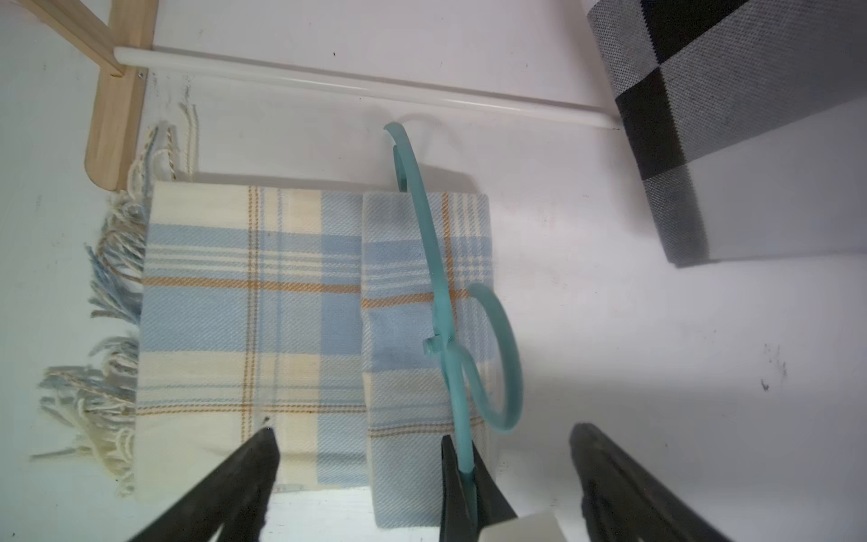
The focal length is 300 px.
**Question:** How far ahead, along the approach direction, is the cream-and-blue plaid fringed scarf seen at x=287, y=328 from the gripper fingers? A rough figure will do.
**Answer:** 16 cm

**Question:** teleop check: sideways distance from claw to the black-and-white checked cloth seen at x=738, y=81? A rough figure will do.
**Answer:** 20 cm right

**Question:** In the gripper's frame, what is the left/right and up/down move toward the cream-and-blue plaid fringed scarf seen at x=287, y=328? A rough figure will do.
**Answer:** 13 cm left, 8 cm down

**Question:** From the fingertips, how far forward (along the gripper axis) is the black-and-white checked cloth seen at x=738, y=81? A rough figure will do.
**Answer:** 16 cm

